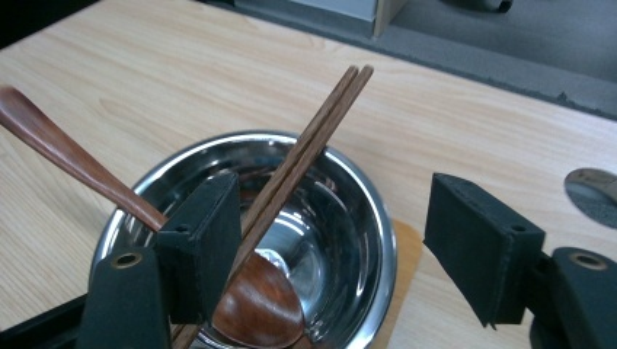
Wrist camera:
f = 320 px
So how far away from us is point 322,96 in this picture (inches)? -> About 11.0 in
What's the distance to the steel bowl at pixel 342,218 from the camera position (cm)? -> About 16.8 cm
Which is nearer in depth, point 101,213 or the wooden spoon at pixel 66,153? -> The wooden spoon at pixel 66,153
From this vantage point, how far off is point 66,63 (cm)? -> About 31.7 cm
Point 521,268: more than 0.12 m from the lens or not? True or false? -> False
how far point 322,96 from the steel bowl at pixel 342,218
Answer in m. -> About 0.143 m
